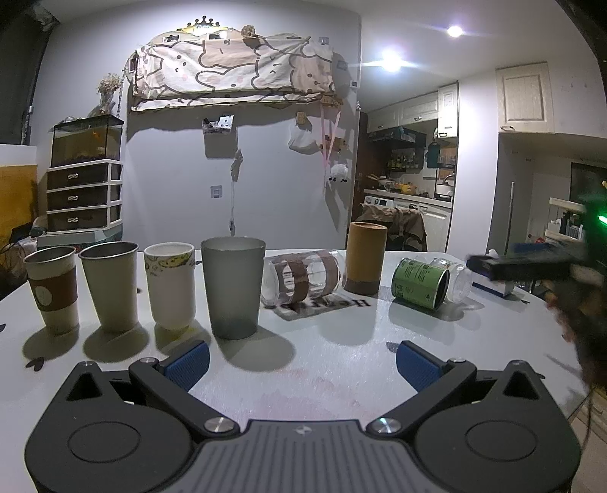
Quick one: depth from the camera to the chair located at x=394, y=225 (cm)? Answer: 145cm
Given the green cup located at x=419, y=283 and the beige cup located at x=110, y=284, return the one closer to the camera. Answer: the beige cup
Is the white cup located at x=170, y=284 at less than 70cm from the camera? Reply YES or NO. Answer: YES
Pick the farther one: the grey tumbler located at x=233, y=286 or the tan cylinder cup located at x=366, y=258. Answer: the tan cylinder cup
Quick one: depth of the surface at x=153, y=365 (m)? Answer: 0.09m
